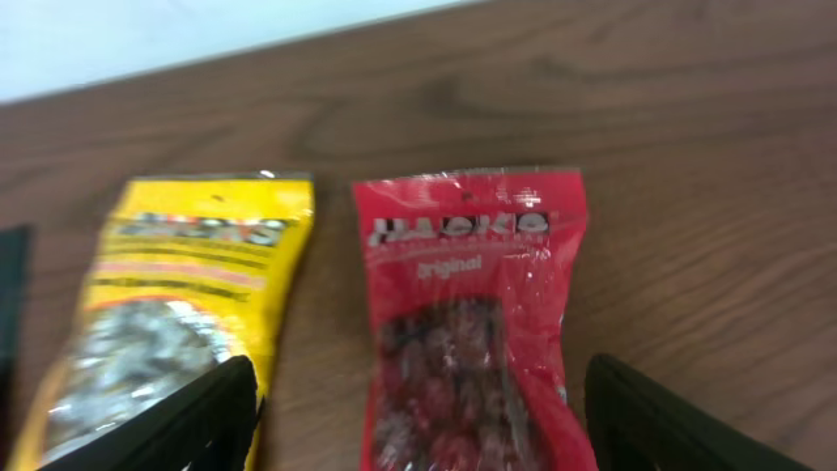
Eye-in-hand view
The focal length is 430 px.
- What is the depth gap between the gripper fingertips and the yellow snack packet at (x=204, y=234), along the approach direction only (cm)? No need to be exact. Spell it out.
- Twelve centimetres
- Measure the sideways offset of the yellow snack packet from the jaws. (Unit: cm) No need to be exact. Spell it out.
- Left: eleven centimetres
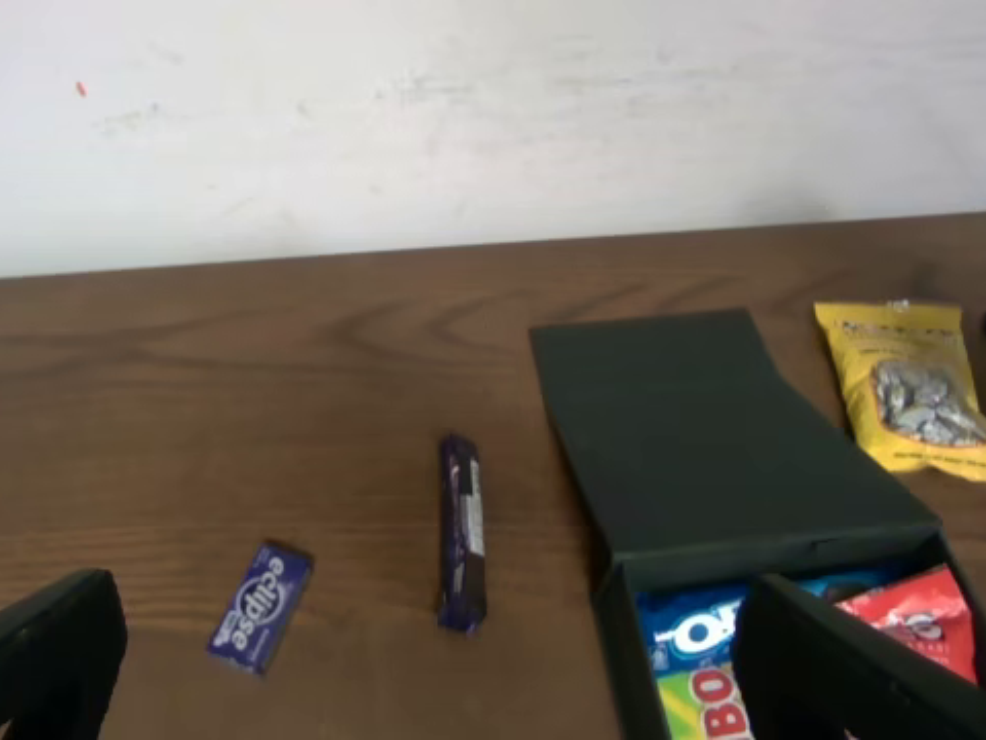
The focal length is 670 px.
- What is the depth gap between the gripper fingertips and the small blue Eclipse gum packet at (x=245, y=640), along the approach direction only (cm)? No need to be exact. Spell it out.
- Twenty-three centimetres
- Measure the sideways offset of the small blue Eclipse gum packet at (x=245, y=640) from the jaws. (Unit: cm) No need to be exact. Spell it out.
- Left: eleven centimetres
